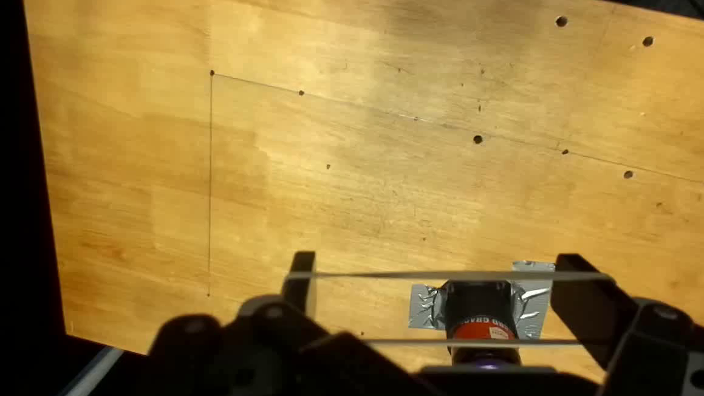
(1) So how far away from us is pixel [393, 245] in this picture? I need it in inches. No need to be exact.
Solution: Approximately 21 inches
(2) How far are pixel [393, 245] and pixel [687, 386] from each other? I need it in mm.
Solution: Approximately 436 millimetres
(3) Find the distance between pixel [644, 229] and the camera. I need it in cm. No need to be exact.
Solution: Approximately 48 centimetres
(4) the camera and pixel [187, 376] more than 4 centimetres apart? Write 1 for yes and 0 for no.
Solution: 1
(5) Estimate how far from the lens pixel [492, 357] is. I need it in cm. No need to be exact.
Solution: Approximately 44 centimetres
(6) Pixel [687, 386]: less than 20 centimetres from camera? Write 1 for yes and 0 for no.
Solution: 1
